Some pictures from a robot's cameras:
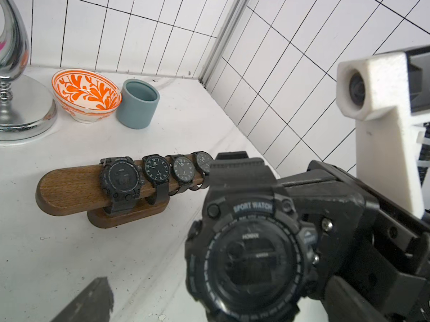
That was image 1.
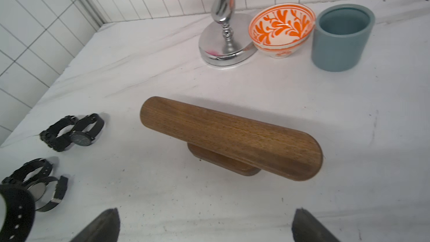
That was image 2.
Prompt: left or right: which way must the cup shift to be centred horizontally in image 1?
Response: right

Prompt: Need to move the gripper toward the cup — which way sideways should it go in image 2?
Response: right

